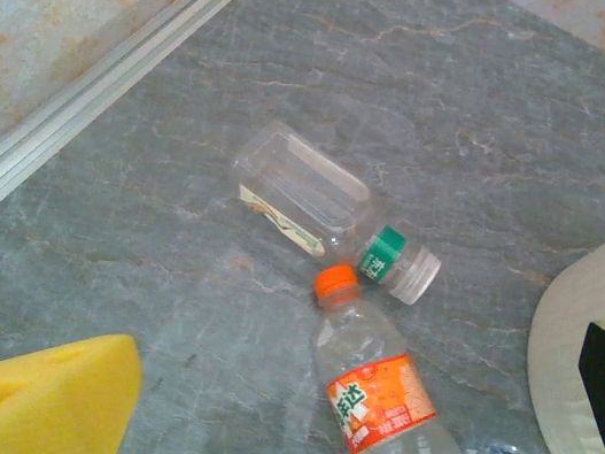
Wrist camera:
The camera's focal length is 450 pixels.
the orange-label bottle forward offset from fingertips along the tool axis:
11.0 centimeters
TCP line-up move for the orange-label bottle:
1.3 centimeters right and 15.6 centimeters down
